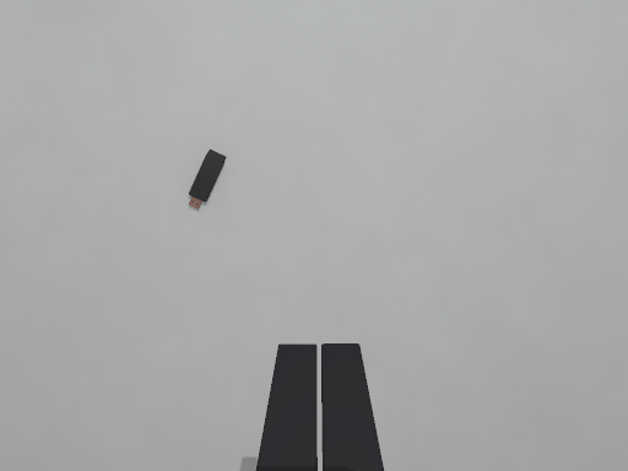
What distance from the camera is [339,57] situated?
1.173ft

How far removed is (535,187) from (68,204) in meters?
0.351

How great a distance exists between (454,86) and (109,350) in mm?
329

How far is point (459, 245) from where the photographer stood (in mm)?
387

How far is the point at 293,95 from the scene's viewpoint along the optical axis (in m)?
0.360

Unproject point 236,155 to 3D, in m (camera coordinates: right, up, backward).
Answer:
(-0.057, 0.059, -0.365)

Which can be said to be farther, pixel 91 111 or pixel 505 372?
pixel 505 372

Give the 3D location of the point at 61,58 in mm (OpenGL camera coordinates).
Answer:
(-176, 124, -347)

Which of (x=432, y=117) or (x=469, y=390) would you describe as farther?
(x=469, y=390)

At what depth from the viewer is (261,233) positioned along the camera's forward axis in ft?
1.236

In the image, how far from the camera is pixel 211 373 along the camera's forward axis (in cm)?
39.4

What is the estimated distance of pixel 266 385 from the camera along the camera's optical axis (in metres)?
0.398

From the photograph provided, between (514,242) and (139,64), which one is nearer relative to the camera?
(139,64)

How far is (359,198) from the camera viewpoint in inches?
14.81

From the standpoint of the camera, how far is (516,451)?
1.382 feet

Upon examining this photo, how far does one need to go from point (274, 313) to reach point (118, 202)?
0.143 metres

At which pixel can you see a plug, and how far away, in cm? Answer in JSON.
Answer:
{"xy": [206, 178], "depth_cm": 36.2}

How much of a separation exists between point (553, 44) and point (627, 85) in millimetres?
65
